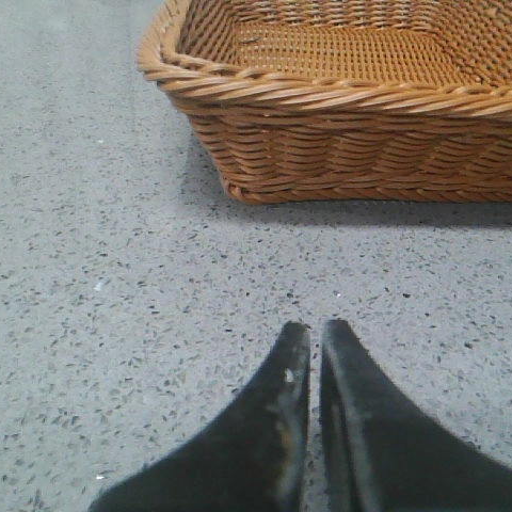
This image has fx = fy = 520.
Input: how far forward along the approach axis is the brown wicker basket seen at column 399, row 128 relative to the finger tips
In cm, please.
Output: 10.3 centimeters
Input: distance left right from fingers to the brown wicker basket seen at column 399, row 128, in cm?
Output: 3.4 centimeters right
